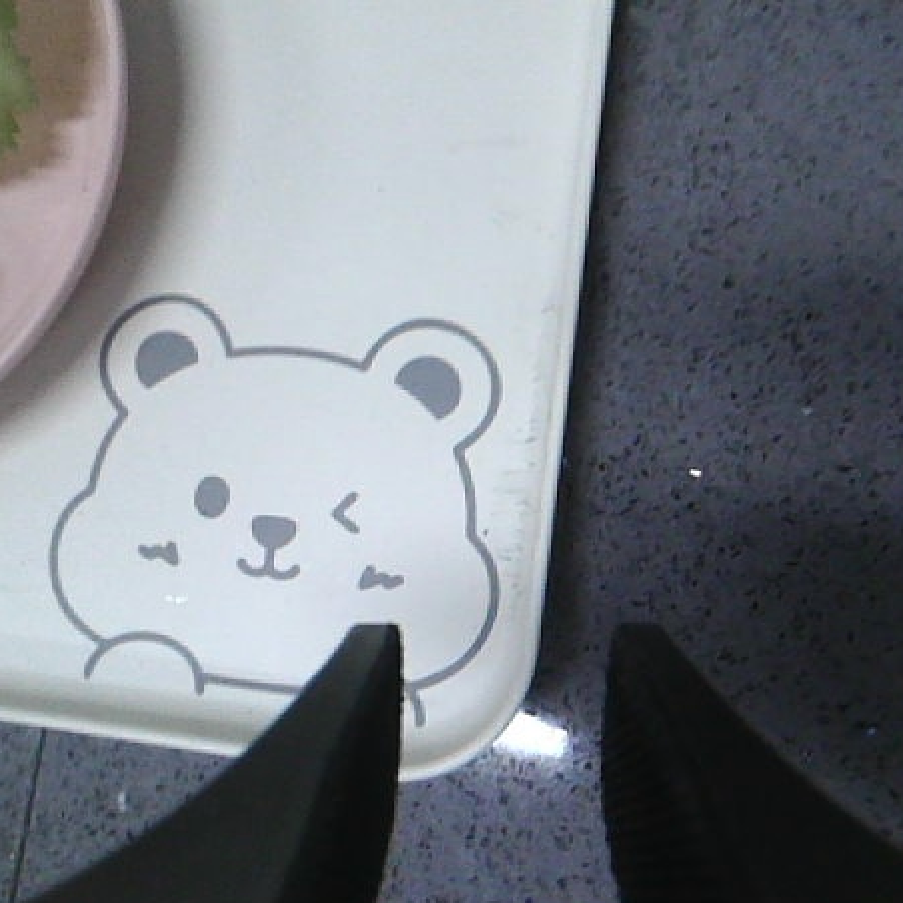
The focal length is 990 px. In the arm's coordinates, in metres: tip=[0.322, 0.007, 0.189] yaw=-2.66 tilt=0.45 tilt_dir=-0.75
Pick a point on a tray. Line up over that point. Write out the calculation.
Tray: pixel (279, 431)
Going straight down, the gripper lands at: (576, 598)
Error right in the picture ≈ -0.076 m
Error up in the picture ≈ 0.041 m
Picture right, in the arm's axes = (cos(yaw), sin(yaw)) = (cos(-2.66), sin(-2.66)) = (-0.886, -0.463)
Picture up, in the arm's axes = (-sin(yaw), cos(yaw)) = (0.463, -0.886)
Move = error right × picture right + error up × picture up = -0.076 × (-0.886, -0.463) + 0.041 × (0.463, -0.886) = (0.086, -0.001) m
Goal = tip + move = (0.322, 0.007) + (0.086, -0.001) = (0.408, 0.006) m
Distance to move = √(0.086² + (-0.001)²) = 0.086 m
Already lined up (within 0.02 m)? 0.086 ≥ 0.02, so no
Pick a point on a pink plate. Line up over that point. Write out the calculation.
Pink plate: pixel (17, 241)
Going straight down, the gripper lands at: (576, 598)
Error right in the picture ≈ -0.146 m
Error up in the picture ≈ 0.088 m
Picture right, in the arm's axes = (cos(yaw), sin(yaw)) = (cos(-2.66), sin(-2.66)) = (-0.886, -0.463)
Picture up, in the arm's axes = (-sin(yaw), cos(yaw)) = (0.463, -0.886)
Move = error right × picture right + error up × picture up = -0.146 × (-0.886, -0.463) + 0.088 × (0.463, -0.886) = (0.170, -0.010) m
Goal = tip + move = (0.322, 0.007) + (0.170, -0.010) = (0.492, -0.003) m
Distance to move = √(0.170² + (-0.010)²) = 0.170 m
Already lined up (within 0.02 m)? 0.170 ≥ 0.02, so no
